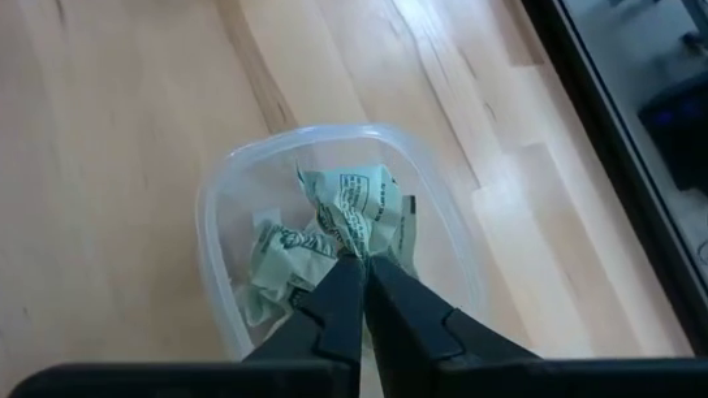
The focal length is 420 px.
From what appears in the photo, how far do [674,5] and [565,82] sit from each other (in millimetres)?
3456

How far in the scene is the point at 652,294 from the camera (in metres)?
0.29

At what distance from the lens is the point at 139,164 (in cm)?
15.4

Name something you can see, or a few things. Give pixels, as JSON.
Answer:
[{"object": "smaller square bin", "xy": [216, 195]}]

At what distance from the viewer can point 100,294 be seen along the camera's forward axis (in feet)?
0.44

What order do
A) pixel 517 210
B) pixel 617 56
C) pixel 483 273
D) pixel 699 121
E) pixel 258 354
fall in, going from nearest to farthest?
pixel 258 354 < pixel 483 273 < pixel 517 210 < pixel 699 121 < pixel 617 56

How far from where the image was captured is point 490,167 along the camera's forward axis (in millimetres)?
249

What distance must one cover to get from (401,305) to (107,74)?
148 mm

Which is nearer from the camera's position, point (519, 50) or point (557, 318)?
point (557, 318)

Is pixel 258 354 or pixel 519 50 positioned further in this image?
pixel 519 50

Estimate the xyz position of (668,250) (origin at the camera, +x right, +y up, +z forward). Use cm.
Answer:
(21.0, -3.5, 29.1)

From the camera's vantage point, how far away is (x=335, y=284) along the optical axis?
86mm

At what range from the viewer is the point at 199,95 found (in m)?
0.17

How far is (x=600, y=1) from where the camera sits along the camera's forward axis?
2.45m

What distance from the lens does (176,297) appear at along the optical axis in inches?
5.75

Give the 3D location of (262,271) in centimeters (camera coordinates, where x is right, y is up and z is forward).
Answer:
(-2.8, -2.2, 12.7)

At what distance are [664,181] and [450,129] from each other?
93.89 inches

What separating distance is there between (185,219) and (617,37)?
285.8 cm
